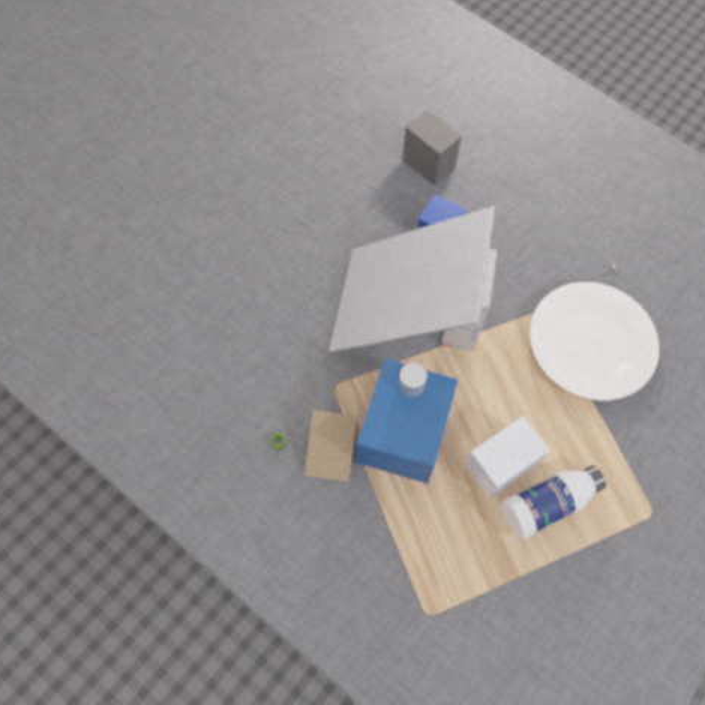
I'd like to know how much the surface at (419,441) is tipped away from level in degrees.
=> 0
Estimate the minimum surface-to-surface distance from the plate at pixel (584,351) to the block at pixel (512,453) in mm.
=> 76
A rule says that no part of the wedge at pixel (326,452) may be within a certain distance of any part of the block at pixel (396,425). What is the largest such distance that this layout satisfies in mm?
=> 5
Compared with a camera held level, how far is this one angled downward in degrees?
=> 65
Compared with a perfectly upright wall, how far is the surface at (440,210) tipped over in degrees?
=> 90
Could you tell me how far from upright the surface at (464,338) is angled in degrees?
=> 0
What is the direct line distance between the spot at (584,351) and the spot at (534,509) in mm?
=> 225
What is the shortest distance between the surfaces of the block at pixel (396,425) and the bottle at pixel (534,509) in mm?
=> 82
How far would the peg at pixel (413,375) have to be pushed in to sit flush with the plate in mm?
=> 28
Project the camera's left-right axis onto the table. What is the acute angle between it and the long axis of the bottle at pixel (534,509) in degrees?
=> 25
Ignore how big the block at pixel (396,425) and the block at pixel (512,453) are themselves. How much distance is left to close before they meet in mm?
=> 34
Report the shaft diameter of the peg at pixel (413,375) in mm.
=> 28
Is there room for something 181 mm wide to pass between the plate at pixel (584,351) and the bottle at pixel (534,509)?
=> no
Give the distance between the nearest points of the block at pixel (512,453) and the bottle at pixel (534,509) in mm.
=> 13
